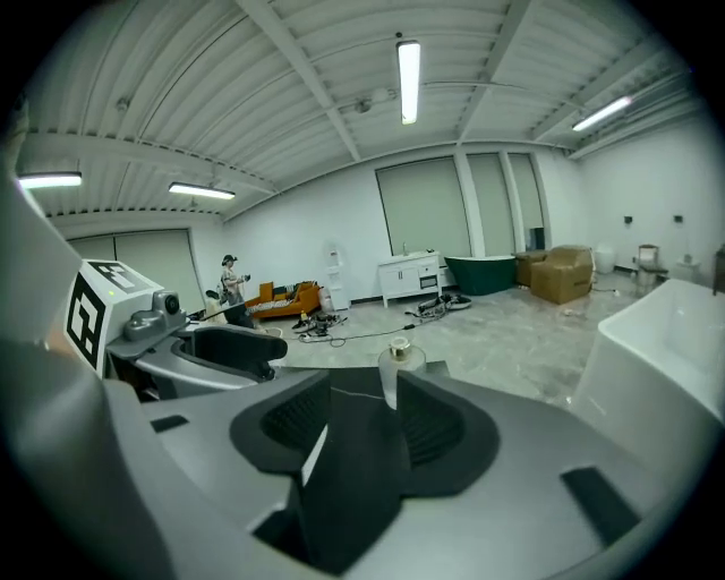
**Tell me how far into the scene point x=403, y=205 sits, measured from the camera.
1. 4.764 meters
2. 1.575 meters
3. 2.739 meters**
3. 2.739 meters

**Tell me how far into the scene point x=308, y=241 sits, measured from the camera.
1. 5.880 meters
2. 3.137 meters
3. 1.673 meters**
2. 3.137 meters

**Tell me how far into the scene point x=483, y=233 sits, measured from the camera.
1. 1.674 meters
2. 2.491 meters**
2. 2.491 meters

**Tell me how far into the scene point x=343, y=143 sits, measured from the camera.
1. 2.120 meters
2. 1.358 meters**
1. 2.120 meters

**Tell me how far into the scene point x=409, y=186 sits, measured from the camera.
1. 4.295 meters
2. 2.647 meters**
2. 2.647 meters

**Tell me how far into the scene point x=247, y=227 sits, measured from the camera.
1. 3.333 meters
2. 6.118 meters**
1. 3.333 meters

